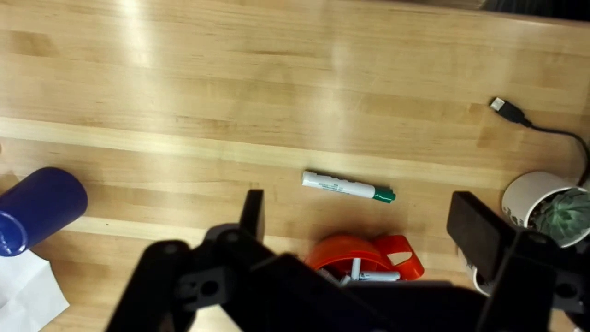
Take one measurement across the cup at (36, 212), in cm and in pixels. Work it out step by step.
Actual size ≈ 7.4 cm
Edge pixels: (18, 183), (50, 234)
Size in pixels = √((50 - 18)² + (234 - 183)²) = 60 px
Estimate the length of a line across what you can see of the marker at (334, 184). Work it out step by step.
Actual size ≈ 12.0 cm
Edge pixels: (302, 177), (395, 197)
Size in pixels = √((395 - 302)² + (197 - 177)²) = 95 px
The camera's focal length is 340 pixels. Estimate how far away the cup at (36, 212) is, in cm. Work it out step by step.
Distance = focal length · actual size / size in pixels = 340 · 7.4 / 60 = 41.9 cm
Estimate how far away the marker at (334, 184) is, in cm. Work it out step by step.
Distance = focal length · actual size / size in pixels = 340 · 12.0 / 95 = 42.9 cm
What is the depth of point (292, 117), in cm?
40.9
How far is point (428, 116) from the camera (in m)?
0.403
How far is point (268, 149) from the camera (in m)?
0.425
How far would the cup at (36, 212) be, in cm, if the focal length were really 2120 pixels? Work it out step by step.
Distance = focal length · actual size / size in pixels = 2120 · 7.4 / 60 = 261.5 cm
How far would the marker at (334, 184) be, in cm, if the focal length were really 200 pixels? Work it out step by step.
Distance = focal length · actual size / size in pixels = 200 · 12.0 / 95 = 25.3 cm
